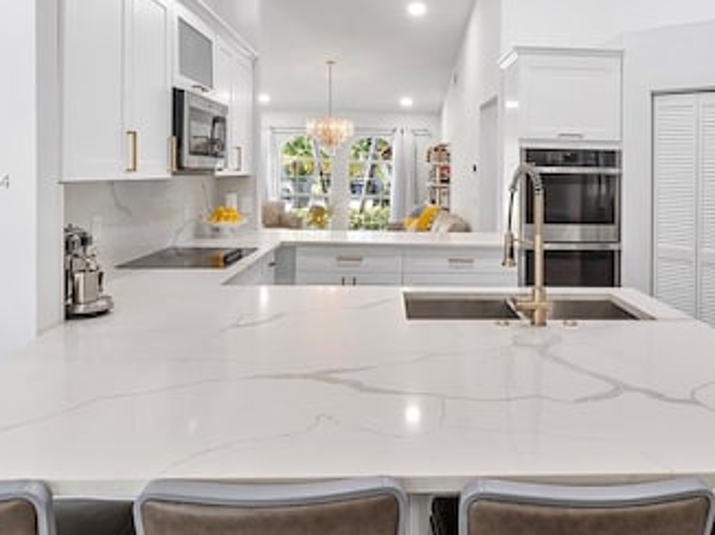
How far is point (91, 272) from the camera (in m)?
2.050
